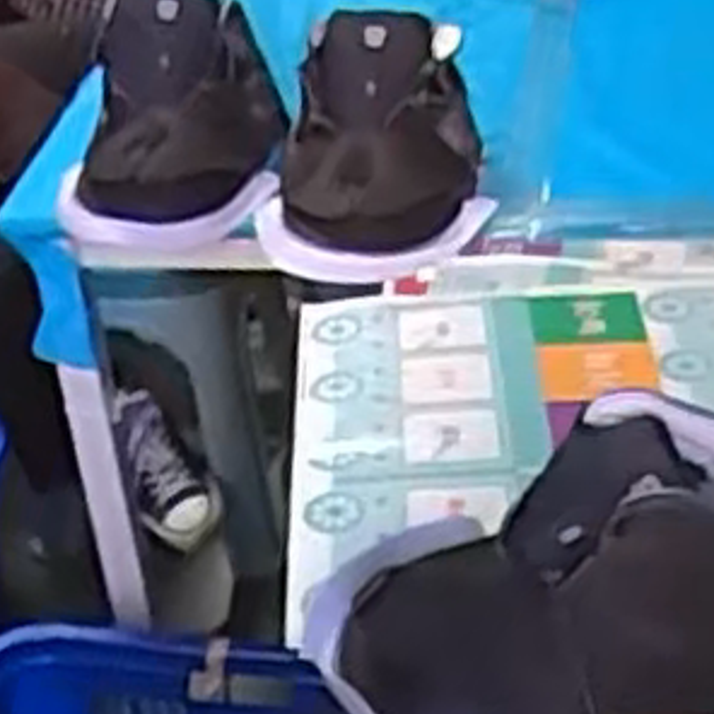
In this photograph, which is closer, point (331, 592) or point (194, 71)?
point (331, 592)

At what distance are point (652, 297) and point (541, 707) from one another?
0.485m

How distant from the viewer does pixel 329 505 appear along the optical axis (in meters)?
1.078

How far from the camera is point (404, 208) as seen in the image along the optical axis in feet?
4.400

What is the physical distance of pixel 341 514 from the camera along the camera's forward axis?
1.080m

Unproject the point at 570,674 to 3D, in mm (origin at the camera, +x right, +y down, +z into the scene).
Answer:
(116, 172, 874)

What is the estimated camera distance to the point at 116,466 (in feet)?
5.267

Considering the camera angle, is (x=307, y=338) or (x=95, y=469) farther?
(x=95, y=469)

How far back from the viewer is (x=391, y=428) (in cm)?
116.6

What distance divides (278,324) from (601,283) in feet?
3.346

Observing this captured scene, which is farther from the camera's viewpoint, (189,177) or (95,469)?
(95,469)

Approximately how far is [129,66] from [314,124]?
0.178m

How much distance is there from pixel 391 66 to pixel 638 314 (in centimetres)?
32.6

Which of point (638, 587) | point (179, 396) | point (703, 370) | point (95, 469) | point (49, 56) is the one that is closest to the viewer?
point (638, 587)

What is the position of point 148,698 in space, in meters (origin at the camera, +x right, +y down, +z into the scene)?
(-0.199, 0.326, 1.560)

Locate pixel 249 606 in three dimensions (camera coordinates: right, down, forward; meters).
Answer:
(-0.140, 0.328, 2.138)

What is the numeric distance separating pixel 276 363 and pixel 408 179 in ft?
3.286

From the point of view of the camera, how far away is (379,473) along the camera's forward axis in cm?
109.9

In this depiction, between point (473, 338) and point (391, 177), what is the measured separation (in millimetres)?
166

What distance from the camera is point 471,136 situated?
1493 mm

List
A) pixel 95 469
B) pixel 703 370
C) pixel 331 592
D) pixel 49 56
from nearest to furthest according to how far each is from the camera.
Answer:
pixel 331 592
pixel 703 370
pixel 95 469
pixel 49 56

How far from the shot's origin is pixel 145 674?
1.548 m

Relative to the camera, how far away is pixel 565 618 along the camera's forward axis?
34.31 inches
